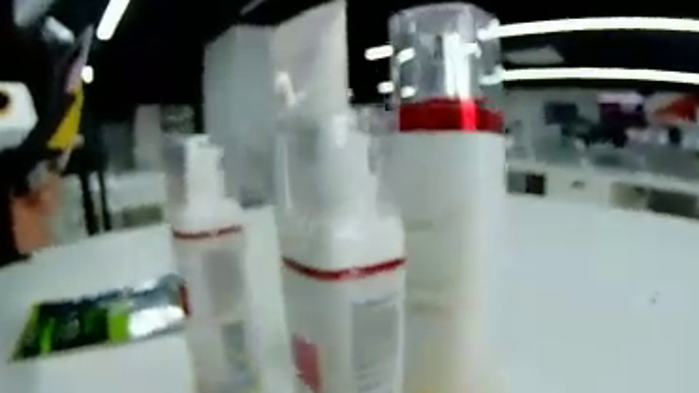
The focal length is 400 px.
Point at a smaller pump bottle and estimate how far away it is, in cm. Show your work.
Location: (211, 294)
Edge pixels: (178, 274), (246, 266)
Apparent size = √((246 − 178)² + (274 − 266)²) = 68 px
Physical size ≈ 3.0 cm
Distance = focal length × physical size / apparent size = 400 × 3.0 / 68 = 17.6 cm
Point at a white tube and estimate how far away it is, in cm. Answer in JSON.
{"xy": [312, 57], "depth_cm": 17.3}
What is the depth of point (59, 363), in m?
0.199
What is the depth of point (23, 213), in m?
0.229
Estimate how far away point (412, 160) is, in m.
0.140
